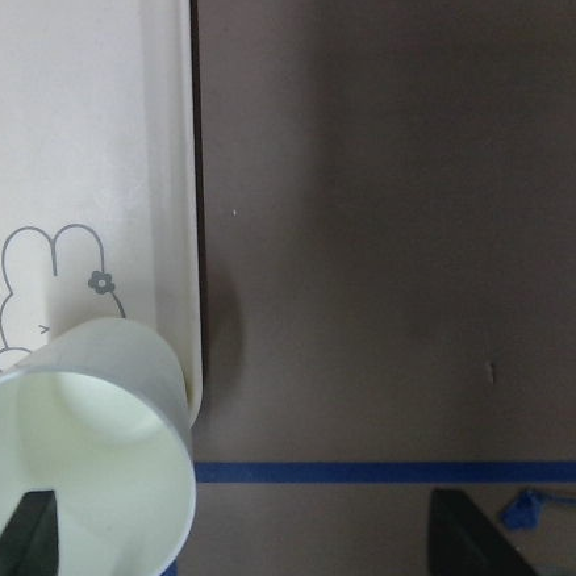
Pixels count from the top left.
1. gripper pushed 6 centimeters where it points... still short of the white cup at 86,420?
Yes
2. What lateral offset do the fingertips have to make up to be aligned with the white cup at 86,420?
Left: 0.063 meters
